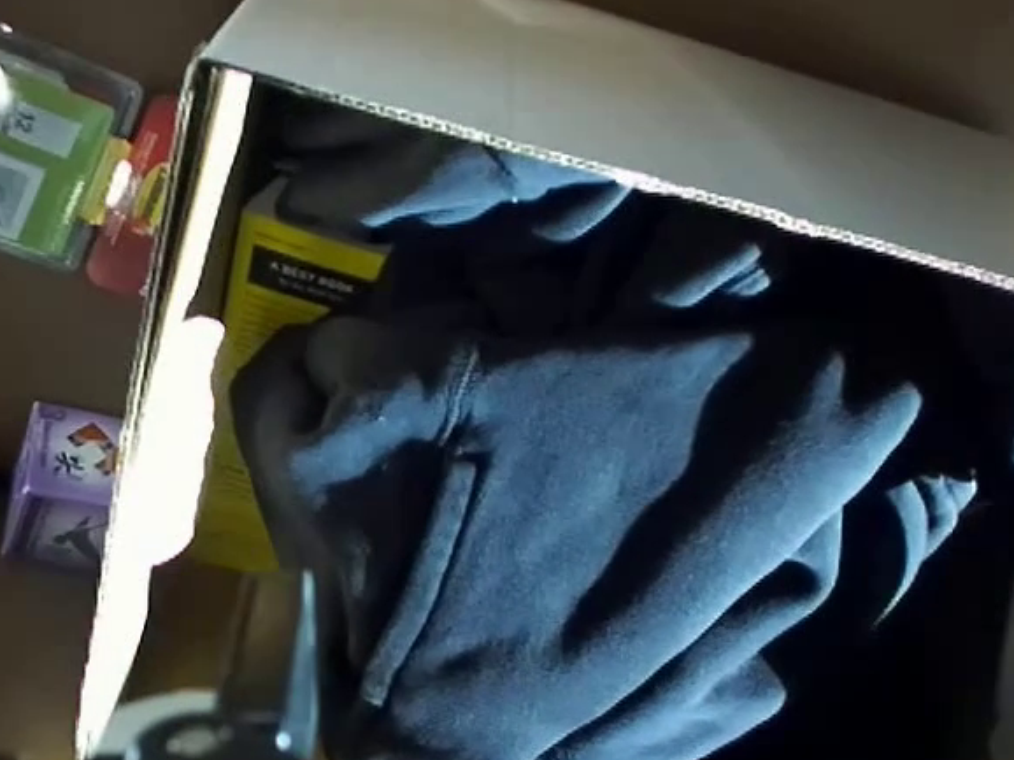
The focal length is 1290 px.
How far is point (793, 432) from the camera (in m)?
0.463
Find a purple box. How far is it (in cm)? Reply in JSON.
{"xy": [64, 471], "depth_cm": 66.2}
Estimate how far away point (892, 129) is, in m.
0.551
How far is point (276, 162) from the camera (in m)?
0.545
